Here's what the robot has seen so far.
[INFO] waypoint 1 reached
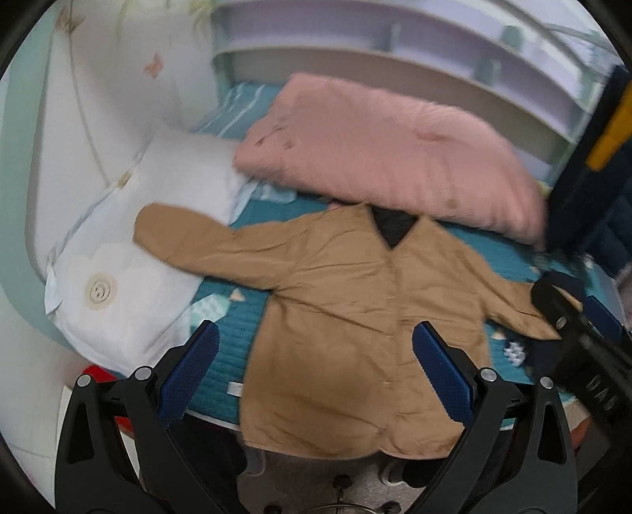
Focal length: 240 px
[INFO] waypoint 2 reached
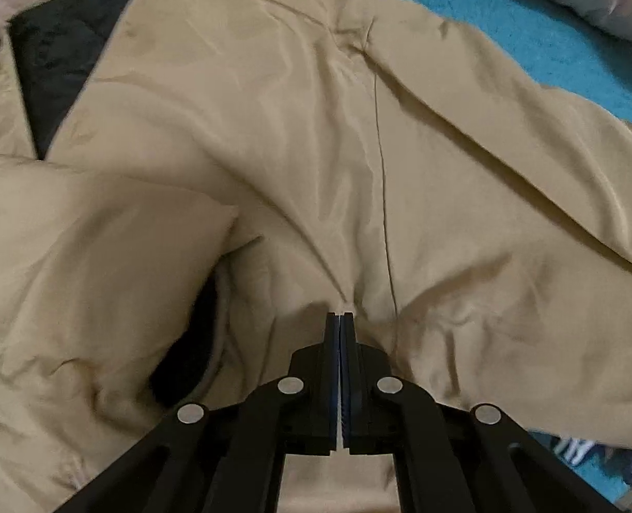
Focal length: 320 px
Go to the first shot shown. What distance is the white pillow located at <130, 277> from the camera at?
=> 36.1 cm or so.
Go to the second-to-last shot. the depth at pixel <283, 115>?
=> Maybe 56.6 cm.
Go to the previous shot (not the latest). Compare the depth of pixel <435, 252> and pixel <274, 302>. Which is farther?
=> I'd go with pixel <435, 252>.
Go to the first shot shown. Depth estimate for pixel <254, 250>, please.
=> The depth is 50.0 cm.
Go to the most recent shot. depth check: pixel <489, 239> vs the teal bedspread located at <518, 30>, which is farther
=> The teal bedspread located at <518, 30>.
